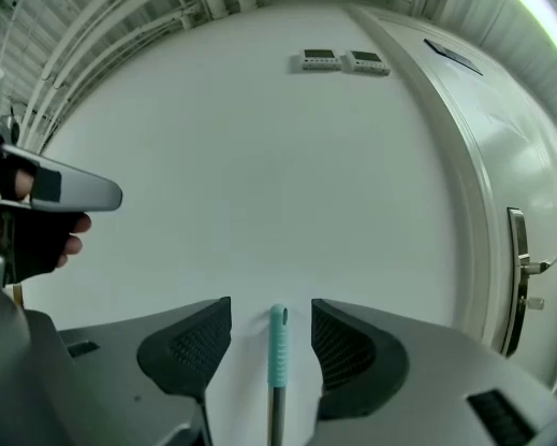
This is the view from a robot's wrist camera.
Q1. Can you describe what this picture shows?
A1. A wide-angle view past two grey gripper jaws with dark ridged pads shows a teal-topped rod, a large white wall, a door on the right and part of a hand holding a device on the left.

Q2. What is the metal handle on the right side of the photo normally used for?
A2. It is used to open and close the door.

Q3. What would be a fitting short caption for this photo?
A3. Gripper jaws before a white wall

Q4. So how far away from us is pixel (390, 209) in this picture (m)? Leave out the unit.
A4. 0.197

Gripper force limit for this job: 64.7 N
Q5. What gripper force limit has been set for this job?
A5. 64.7 N

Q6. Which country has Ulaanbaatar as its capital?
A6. Mongolia

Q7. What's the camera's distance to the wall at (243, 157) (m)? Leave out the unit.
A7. 0.234

